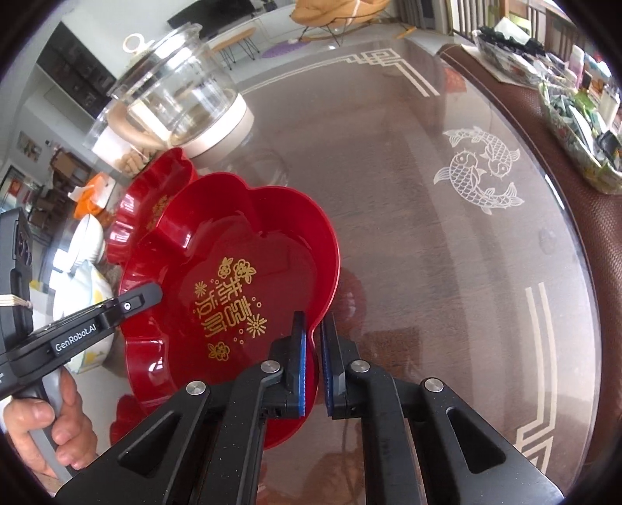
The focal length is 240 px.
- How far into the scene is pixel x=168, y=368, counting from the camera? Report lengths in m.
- 0.150 m.
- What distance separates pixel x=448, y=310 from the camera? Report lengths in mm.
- 136 mm.
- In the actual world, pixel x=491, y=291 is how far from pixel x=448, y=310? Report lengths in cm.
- 3.6 cm.
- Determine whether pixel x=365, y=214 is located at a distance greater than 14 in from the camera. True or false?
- False.
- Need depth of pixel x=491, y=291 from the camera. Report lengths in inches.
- 5.1 in.
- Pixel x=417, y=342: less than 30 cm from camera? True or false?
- True.
